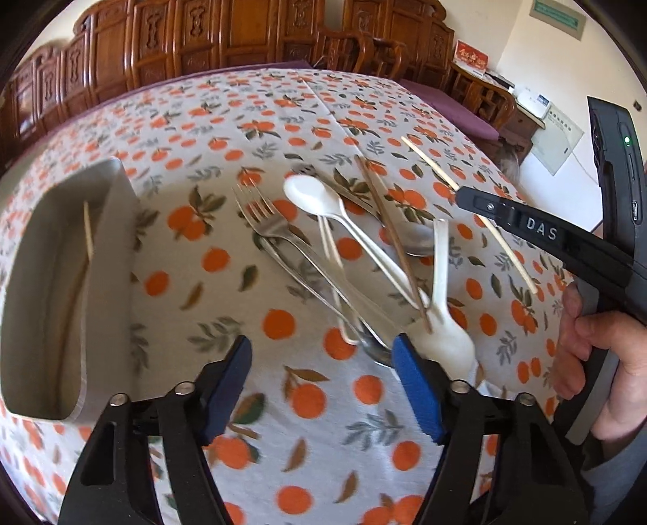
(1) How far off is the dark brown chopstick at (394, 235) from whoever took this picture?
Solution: Roughly 199 millimeters.
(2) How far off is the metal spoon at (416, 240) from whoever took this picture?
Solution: Roughly 196 millimeters.
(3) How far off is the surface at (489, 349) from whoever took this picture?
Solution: Roughly 165 millimeters.
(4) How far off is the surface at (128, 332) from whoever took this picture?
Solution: Roughly 126 millimeters.
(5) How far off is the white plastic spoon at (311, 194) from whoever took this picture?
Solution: Roughly 185 millimeters.
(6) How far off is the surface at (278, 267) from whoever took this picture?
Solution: Roughly 174 millimeters.
